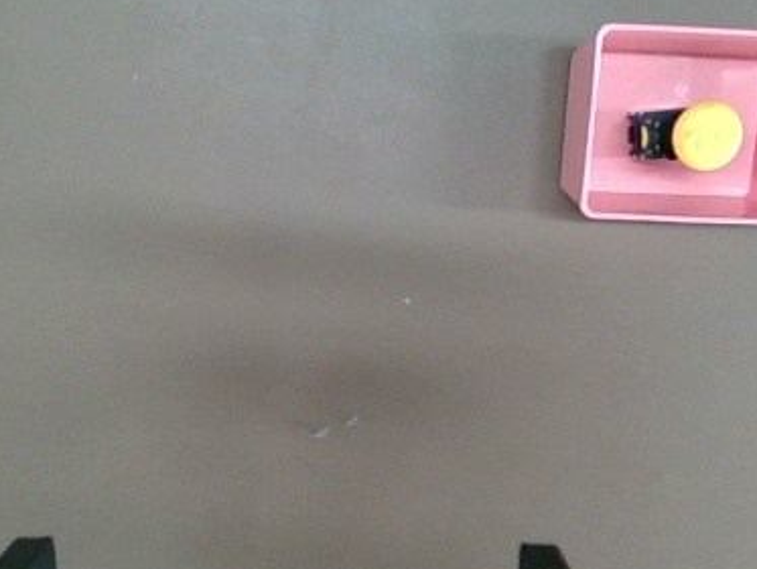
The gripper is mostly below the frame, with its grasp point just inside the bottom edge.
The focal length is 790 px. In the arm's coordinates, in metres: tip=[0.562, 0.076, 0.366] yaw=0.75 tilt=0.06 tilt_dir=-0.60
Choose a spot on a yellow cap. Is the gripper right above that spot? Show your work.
Yellow cap: pixel (709, 131)
Where the gripper would land: (317, 269)
Error right in the picture ≈ 0.220 m
Error up in the picture ≈ 0.089 m
Picture right, in the arm's axes = (cos(yaw), sin(yaw)) = (cos(0.75), sin(0.75)) = (0.732, 0.682)
Picture up, in the arm's axes = (-sin(yaw), cos(yaw)) = (-0.682, 0.732)
Move = error right × picture right + error up × picture up = 0.220 × (0.732, 0.682) + 0.089 × (-0.682, 0.732) = (0.100, 0.215) m
New position = tip + move = (0.562, 0.076) + (0.100, 0.215) = (0.662, 0.291) m
Length of the move = √(0.100² + 0.215²) = 0.237 m
Lined up (within 0.02 m)? 0.237 ≥ 0.02, so no
